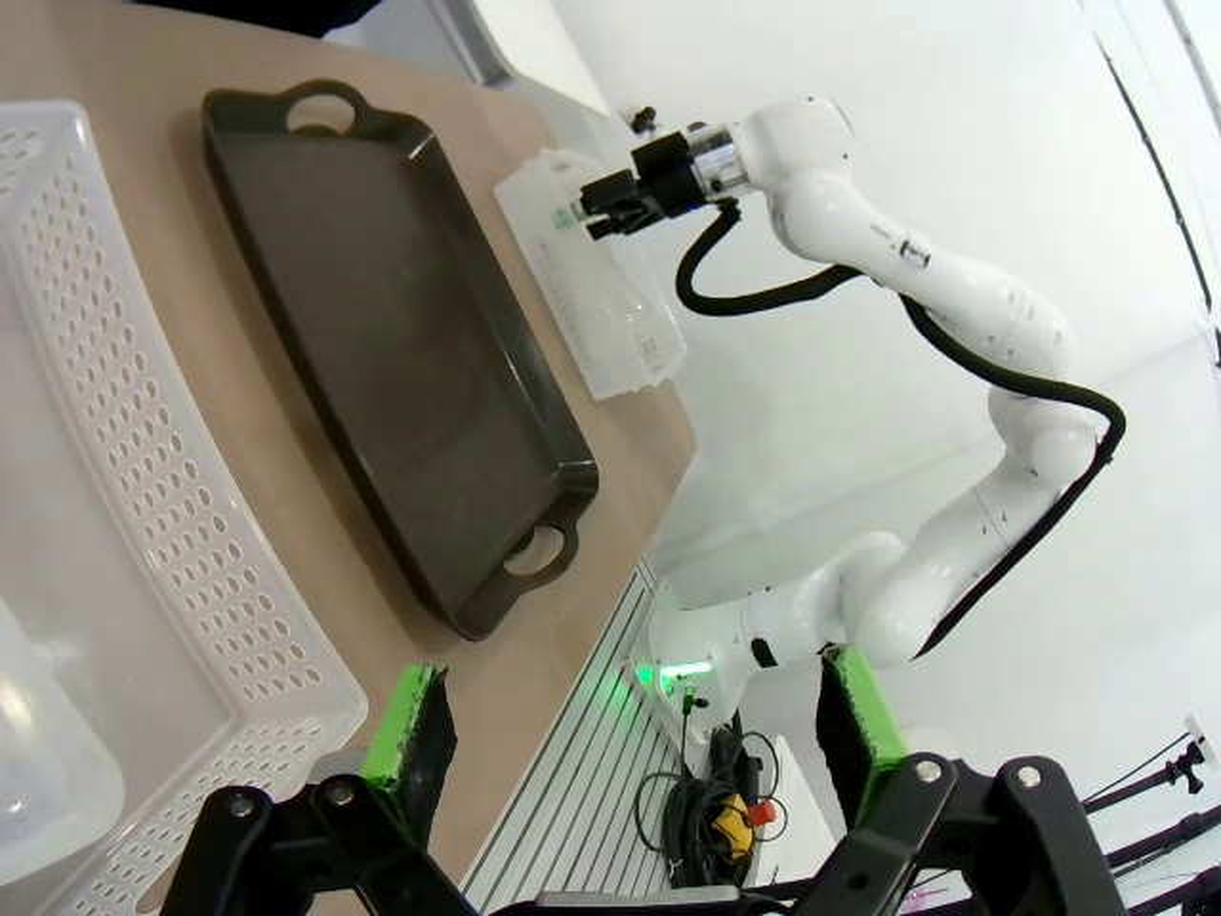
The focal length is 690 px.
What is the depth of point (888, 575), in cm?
86.8
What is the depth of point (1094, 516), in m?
1.426
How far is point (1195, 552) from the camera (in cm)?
136.6
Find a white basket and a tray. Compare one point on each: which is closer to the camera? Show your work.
White basket: pixel (613, 313), depth ≈ 73.6 cm
Tray: pixel (422, 367), depth ≈ 50.4 cm
Comparison: 50.4 < 73.6
Closer: tray
